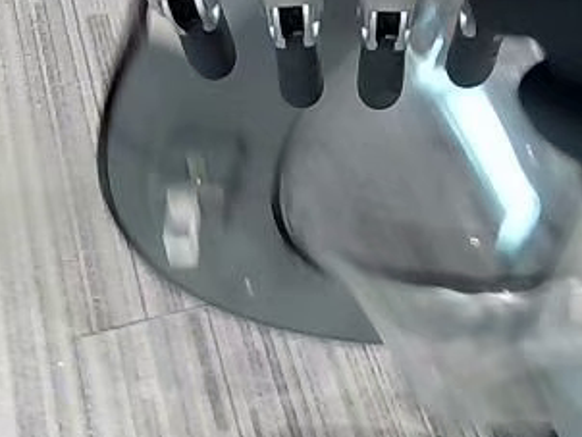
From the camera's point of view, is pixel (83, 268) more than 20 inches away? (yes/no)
yes
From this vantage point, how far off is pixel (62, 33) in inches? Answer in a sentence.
The camera is 29.5 inches from pixel (62, 33).
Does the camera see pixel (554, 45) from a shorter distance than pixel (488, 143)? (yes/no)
yes
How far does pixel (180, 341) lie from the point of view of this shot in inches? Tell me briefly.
Roughly 24.0 inches from the viewpoint.
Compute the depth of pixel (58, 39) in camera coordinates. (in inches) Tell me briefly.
Roughly 29.3 inches from the viewpoint.
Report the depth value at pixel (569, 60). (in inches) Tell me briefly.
Around 2.6 inches.
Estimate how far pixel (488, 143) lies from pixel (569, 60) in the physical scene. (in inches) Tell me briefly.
Around 8.5 inches, point to point.
